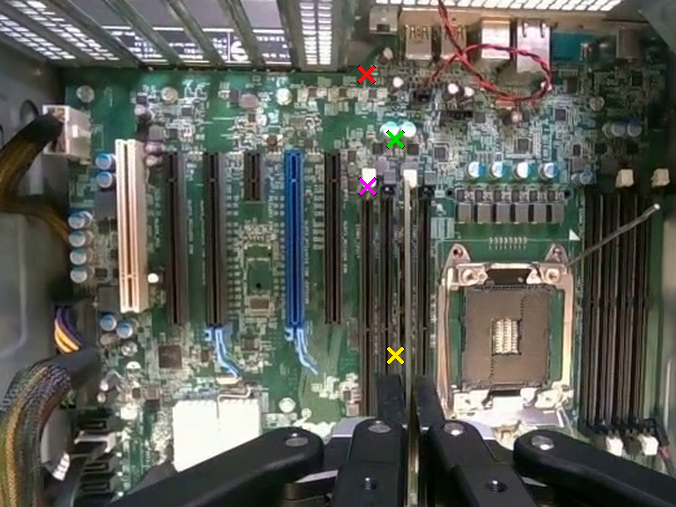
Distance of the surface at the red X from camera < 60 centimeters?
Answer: Yes
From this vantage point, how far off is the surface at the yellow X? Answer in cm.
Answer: 28.1
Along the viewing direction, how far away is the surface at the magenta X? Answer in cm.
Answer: 26.0
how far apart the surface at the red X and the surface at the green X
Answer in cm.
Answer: 3.8
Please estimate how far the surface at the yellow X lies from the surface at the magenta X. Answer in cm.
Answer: 9.5
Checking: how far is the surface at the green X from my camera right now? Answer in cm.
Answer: 27.4
